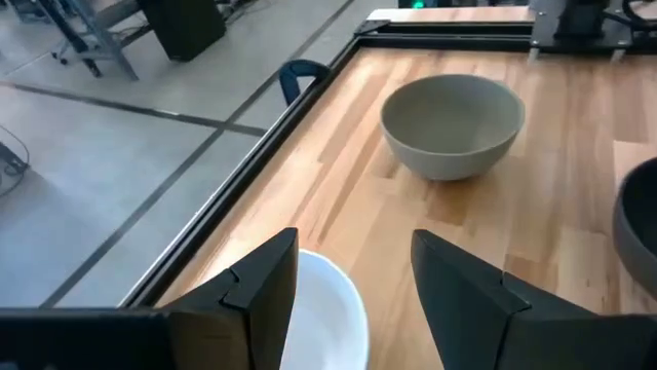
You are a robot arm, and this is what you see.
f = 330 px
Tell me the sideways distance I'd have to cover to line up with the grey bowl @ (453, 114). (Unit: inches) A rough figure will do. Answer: 6 in to the right
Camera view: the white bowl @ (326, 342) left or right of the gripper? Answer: left
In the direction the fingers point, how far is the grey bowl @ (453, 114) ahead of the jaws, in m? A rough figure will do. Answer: 0.33 m
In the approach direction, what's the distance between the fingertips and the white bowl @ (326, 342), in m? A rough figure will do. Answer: 0.13 m
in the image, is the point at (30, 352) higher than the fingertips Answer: no
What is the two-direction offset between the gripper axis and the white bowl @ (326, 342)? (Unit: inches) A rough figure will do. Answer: 1 in to the left and 7 in down
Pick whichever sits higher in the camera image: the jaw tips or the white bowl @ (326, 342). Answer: the jaw tips
